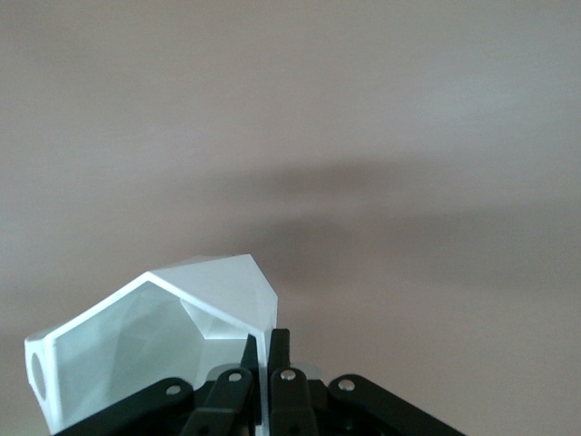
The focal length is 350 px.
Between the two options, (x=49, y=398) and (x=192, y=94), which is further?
(x=192, y=94)

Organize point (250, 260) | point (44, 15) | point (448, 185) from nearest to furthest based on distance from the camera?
point (250, 260) → point (448, 185) → point (44, 15)

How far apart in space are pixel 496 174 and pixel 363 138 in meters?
0.119

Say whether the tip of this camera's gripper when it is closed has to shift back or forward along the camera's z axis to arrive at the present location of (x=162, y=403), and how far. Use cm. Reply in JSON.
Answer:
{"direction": "back", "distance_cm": 6.2}

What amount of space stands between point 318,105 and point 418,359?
0.274 meters

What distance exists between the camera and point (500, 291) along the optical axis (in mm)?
320

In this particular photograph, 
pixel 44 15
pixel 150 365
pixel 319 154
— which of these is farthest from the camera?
pixel 44 15

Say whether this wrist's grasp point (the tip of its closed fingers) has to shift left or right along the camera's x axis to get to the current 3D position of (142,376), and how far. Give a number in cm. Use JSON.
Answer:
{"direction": "left", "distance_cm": 6.1}

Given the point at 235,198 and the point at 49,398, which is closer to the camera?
the point at 49,398

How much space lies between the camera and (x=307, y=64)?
331 millimetres

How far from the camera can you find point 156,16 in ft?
1.215

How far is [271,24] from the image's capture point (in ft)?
1.091

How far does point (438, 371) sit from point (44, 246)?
53.6 centimetres

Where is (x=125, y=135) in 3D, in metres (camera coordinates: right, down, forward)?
(-0.199, -0.099, 0.415)

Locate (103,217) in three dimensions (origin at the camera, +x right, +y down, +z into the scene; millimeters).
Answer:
(-247, -2, 455)

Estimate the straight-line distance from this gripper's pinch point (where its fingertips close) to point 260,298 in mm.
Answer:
23

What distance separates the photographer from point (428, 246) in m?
0.333

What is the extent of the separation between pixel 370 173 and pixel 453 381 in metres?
0.225

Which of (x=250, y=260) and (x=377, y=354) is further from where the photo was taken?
(x=377, y=354)

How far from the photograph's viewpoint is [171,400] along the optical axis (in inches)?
4.10

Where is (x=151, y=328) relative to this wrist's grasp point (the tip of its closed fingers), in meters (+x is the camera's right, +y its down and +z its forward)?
(-0.061, -0.005, 0.013)

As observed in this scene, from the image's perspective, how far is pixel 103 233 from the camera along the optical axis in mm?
461

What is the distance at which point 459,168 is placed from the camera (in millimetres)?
309

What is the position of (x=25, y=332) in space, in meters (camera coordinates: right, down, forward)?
(-0.387, 0.165, 0.505)

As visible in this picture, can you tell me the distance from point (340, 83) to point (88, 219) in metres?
0.368

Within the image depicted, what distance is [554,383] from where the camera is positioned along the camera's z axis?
0.321m

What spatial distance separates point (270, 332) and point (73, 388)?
8.1 centimetres
